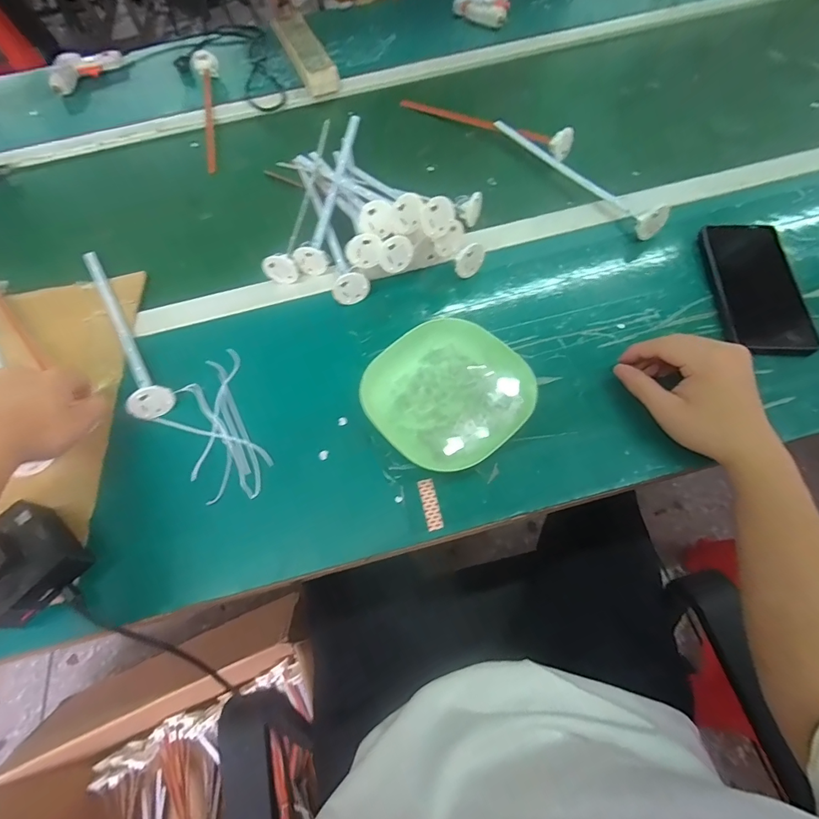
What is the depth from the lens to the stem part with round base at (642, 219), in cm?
53.5
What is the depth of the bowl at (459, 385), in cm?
39.6
